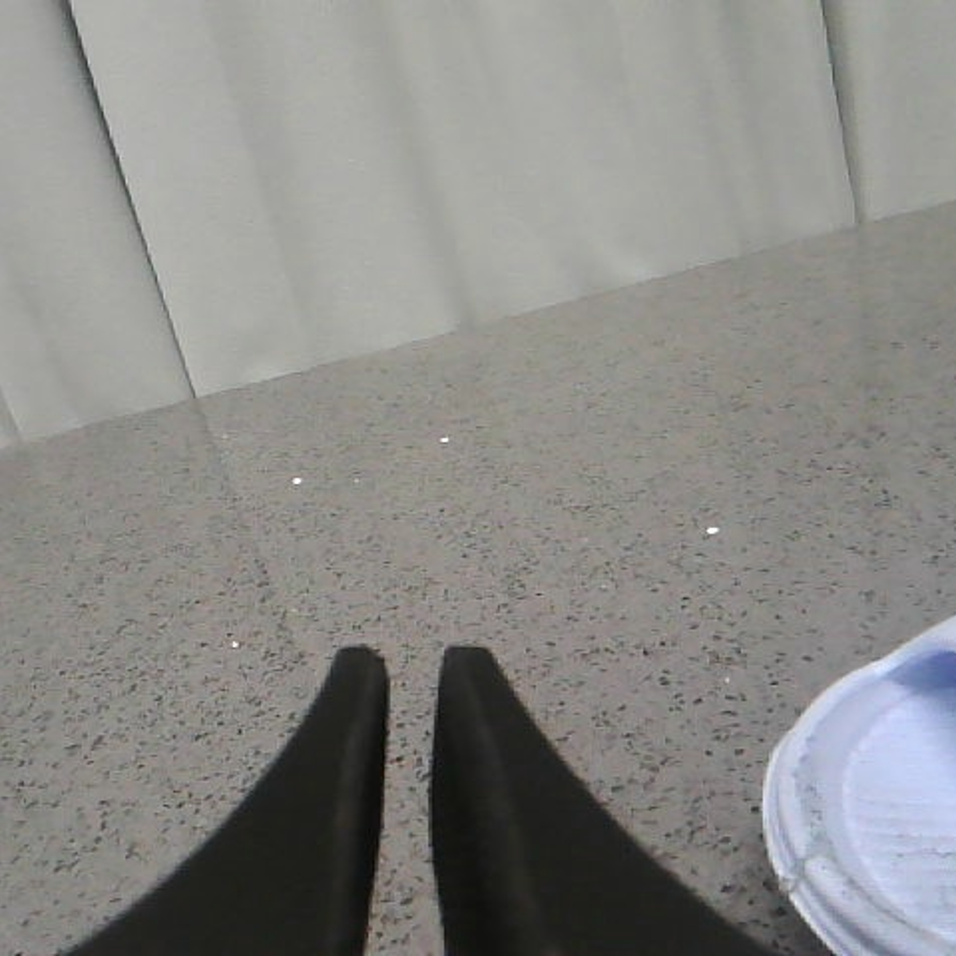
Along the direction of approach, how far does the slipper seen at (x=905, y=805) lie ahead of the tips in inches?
2
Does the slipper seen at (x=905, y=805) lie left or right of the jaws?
right
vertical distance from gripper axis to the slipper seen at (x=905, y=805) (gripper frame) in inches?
down by 2
